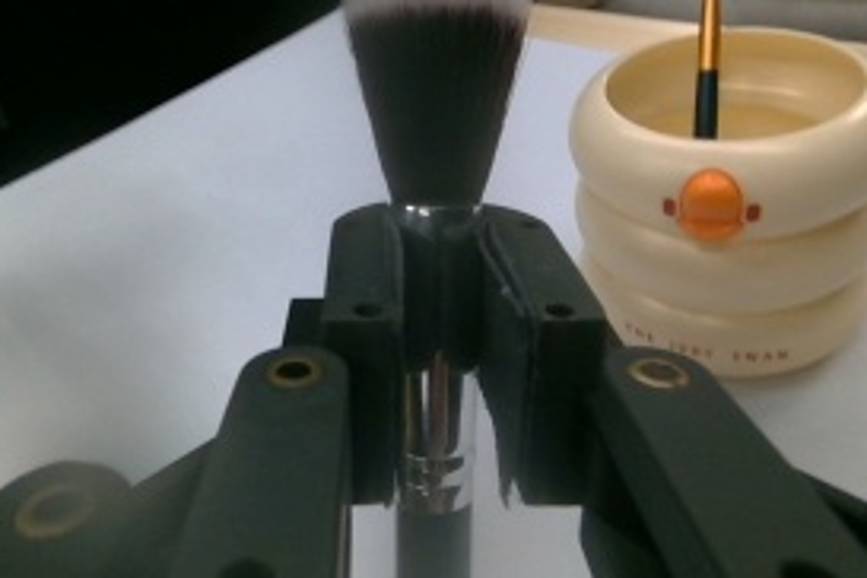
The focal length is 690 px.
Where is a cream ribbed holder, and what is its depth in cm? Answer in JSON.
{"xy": [732, 223], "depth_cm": 20.0}
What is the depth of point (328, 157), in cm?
45.2
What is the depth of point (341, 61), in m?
0.575
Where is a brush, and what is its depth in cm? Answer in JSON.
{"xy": [436, 20], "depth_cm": 7.7}
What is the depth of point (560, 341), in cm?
7.0
